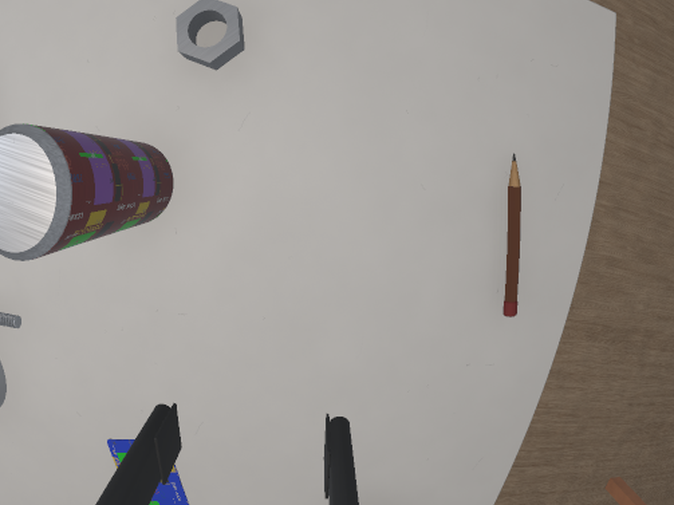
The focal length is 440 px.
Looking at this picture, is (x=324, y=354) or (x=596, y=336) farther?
(x=596, y=336)

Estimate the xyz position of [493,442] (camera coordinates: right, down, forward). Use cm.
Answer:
(12.4, 15.1, 31.3)

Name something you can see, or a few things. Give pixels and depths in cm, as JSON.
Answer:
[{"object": "pencil", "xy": [512, 241], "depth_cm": 27.5}, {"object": "can", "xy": [63, 189], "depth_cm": 13.5}, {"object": "nut", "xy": [200, 19], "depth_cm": 23.7}]

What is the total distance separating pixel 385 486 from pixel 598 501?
5.126ft

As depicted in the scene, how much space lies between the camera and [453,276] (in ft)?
0.938

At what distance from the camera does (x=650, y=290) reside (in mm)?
1139

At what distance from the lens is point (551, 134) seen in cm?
27.3

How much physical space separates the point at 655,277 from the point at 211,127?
4.586ft

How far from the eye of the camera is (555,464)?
122.8cm

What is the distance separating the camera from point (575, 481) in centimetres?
125.3

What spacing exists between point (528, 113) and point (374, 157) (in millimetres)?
112

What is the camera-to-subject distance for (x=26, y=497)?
0.305 metres

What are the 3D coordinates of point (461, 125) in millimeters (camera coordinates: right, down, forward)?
(81, -81, 269)

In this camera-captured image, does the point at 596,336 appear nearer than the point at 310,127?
No

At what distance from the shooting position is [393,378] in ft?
0.973

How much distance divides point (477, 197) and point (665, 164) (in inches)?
48.50

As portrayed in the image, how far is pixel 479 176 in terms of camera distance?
0.275 meters
